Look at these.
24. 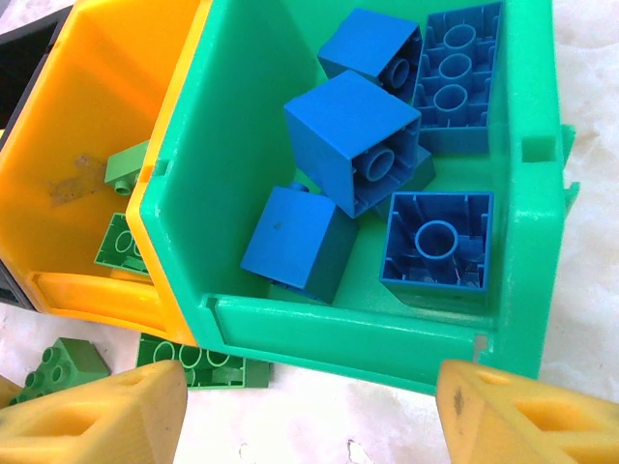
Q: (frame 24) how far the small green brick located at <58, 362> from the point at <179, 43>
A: 7.8 inches.
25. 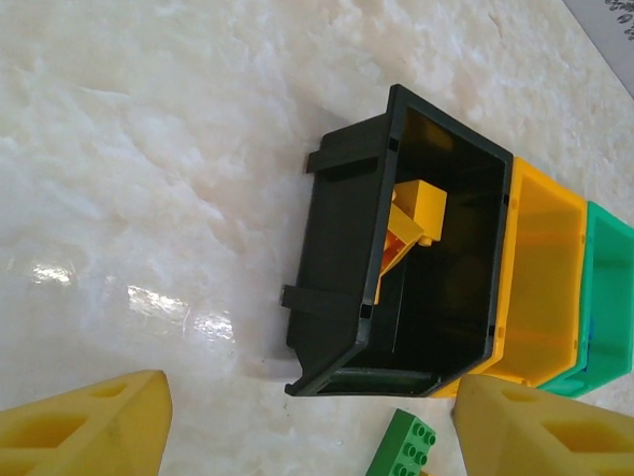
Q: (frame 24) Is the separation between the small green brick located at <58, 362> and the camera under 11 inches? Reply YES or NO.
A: YES.
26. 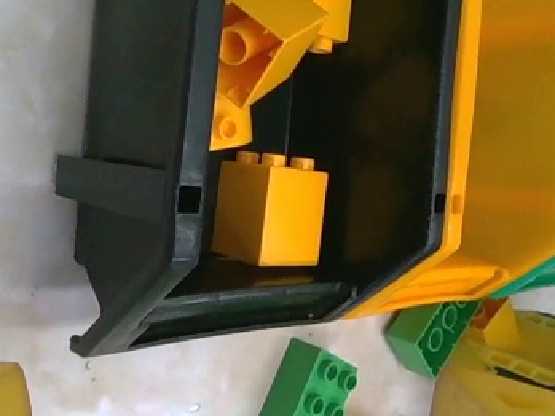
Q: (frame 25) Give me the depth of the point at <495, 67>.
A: 16.8 inches.
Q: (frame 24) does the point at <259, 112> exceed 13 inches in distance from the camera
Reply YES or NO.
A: NO.
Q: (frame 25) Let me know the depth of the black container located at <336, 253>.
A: 9.8 inches.
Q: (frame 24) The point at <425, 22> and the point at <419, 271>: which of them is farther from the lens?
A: The point at <425, 22>.
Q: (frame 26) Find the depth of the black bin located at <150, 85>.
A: 7.0 inches.
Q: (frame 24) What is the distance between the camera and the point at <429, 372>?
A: 4.4 inches.
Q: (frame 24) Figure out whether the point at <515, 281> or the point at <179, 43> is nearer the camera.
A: The point at <515, 281>.
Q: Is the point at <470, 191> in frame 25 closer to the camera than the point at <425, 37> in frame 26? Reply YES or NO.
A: NO.
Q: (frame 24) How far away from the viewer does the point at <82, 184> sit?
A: 8.7 inches.
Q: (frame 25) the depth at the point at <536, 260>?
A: 14.9 inches.
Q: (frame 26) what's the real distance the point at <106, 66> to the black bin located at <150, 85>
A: 1.4 inches.
